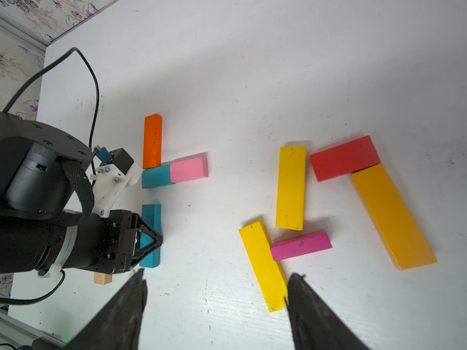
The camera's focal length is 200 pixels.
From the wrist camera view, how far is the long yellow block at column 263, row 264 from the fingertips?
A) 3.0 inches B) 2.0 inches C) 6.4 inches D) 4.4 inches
C
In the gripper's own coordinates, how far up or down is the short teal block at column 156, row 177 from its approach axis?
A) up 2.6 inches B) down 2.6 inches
B
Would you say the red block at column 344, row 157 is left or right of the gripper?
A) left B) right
B
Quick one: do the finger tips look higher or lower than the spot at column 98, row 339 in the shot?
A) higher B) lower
A
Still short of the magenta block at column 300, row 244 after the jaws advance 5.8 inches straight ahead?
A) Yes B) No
B
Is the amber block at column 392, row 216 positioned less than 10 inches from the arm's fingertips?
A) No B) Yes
B
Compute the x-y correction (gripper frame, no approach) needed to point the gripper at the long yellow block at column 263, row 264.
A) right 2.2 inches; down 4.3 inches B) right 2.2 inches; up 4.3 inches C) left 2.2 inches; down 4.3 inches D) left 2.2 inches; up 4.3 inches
A
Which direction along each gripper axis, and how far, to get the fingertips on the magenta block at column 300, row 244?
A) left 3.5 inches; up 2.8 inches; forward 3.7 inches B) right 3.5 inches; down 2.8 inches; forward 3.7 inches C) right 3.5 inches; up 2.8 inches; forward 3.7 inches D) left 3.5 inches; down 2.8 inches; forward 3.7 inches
B
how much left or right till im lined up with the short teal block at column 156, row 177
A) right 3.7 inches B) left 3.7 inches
B
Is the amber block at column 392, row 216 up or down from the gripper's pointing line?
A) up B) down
B
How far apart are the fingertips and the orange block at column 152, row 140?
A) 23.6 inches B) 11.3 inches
B
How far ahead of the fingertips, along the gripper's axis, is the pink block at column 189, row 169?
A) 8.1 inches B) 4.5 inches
A
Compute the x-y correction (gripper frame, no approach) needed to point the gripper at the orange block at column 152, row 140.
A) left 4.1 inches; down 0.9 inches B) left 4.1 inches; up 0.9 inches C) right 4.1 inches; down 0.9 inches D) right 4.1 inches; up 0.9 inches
A
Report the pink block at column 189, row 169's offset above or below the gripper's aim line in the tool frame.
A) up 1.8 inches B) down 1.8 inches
B
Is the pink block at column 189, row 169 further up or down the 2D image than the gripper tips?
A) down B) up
B
